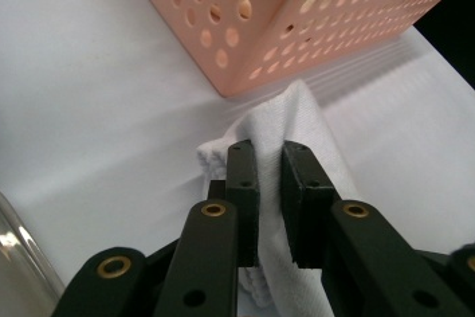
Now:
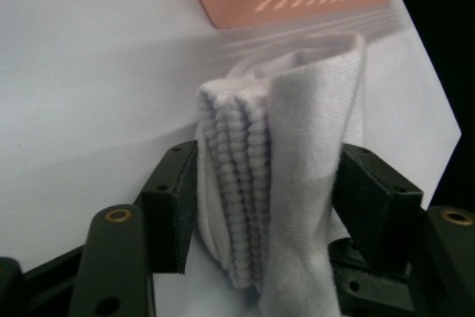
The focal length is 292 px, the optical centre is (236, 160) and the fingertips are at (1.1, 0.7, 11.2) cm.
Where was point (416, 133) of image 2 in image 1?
[454, 151]
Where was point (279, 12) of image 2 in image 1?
[275, 73]
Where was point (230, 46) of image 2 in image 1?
[236, 108]
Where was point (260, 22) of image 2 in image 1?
[261, 84]
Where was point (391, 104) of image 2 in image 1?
[415, 127]
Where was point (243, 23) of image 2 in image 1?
[244, 89]
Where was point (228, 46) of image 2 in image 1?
[235, 108]
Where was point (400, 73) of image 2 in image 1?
[423, 96]
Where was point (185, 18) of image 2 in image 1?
[198, 94]
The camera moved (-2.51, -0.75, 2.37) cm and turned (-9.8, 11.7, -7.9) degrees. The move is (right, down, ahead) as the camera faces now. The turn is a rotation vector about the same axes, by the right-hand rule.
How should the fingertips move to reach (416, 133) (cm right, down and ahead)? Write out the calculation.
In image 1: (454, 151)
Lens distortion: small
With the camera's turn undone = (454, 151) rotated by (9.8, -11.7, 7.9) degrees = (377, 128)
Shift in x = 377 - 416 = -39 px
Pixels from centre = 377 - 236 = 141 px
Depth = (focal length · move right - pixels from centre · move ahead) / shift = (292 · (-2.51) - 141 · 2.37) / (-39) = (-732.92 - 334.17) / (-39) = -1067.09 / (-39) = 27.4 cm
Right of the camera ≈ 17.1 cm
Down from the camera ≈ -2.5 cm
From the fingertips = (right, down, depth) - fingertips = (17.1, -2.5, 27.4) - (1.1, 0.7, 11.2) = (16.0, -3.2, 16.2) cm
Would closing now pinch that exact spot? no
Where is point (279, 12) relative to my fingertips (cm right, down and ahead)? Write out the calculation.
In image 1: (275, 73)
Lens distortion: small
With the camera's turn undone = (275, 73) rotated by (9.8, -11.7, 7.9) degrees = (232, 19)
Shift in x = 232 - 279 = -47 px
Pixels from centre = 232 - 236 = -4 px
Depth = (focal length · move right - pixels from centre · move ahead) / shift = (292 · (-2.51) - (-4) · 2.37) / (-47) = (-732.92 - (-9.48)) / (-47) = -723.44 / (-47) = 15.4 cm
Right of the camera = (x - centre x) · depth / focal length = (279 - 236) · 15.4 / 292 = 2.3 cm
Down from the camera = (y - centre y) · depth / focal length = (12 - 160) · 15.4 / 292 = -7.8 cm
From the fingertips = (right, down, depth) - fingertips = (2.3, -7.8, 15.4) - (1.1, 0.7, 11.2) = (1.2, -8.5, 4.2) cm
Would closing now pinch that exact spot? no
